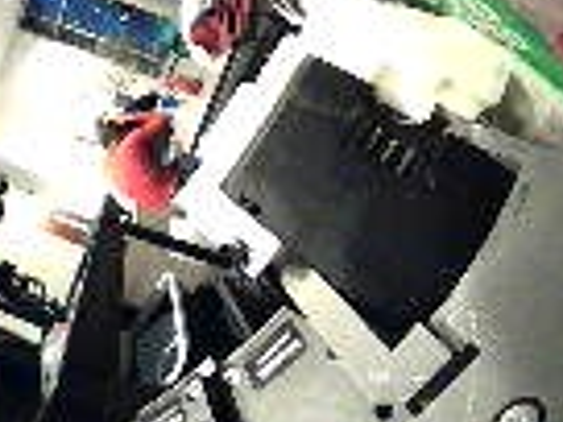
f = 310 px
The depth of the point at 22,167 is 457 centimetres.
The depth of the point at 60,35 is 450 centimetres.
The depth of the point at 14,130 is 436 centimetres.
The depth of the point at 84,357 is 49 centimetres.
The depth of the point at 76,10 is 451 centimetres.
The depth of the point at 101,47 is 488 centimetres.
